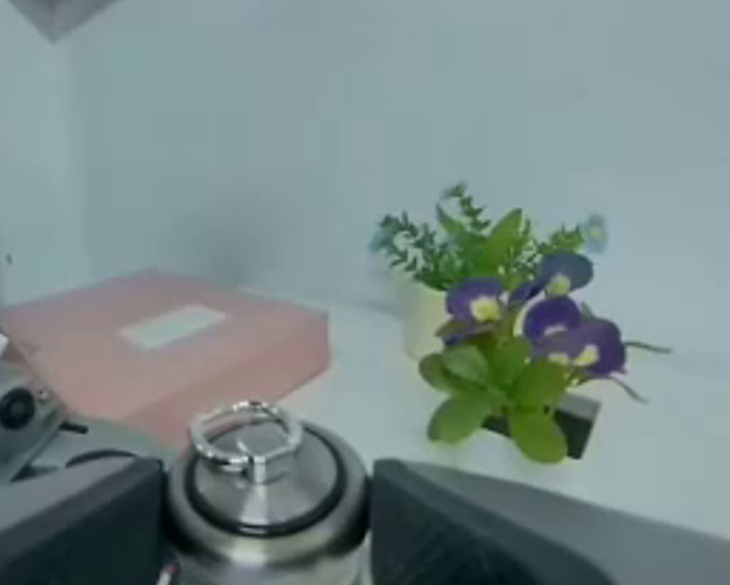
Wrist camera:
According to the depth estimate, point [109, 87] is 0.747 metres from the camera.
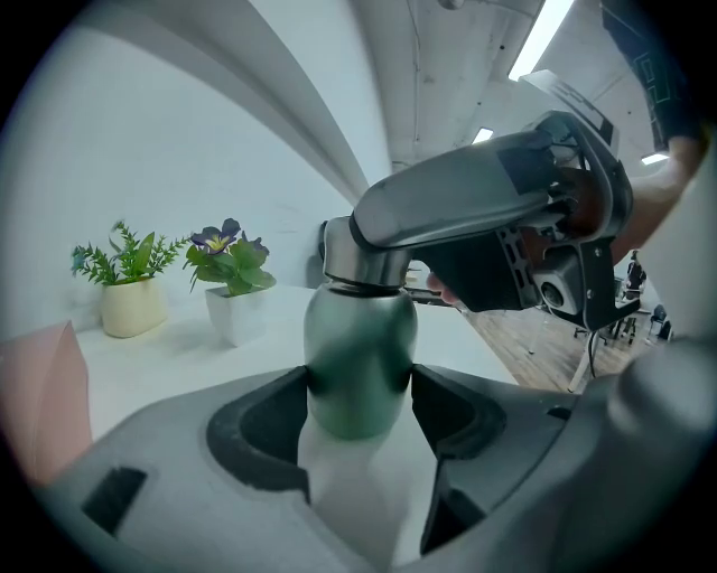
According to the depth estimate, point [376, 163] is 1.549 metres from the camera.
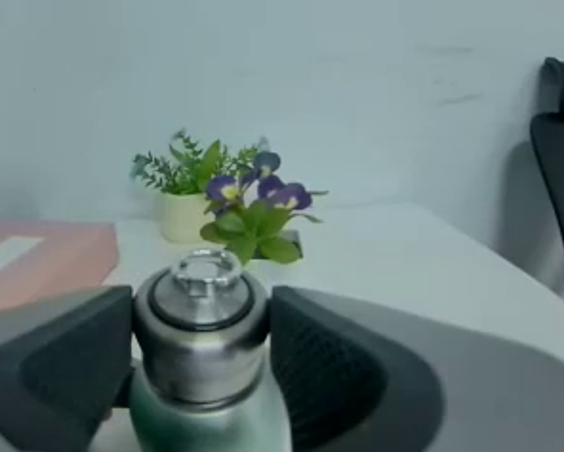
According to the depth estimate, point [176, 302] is 0.105 metres from the camera.
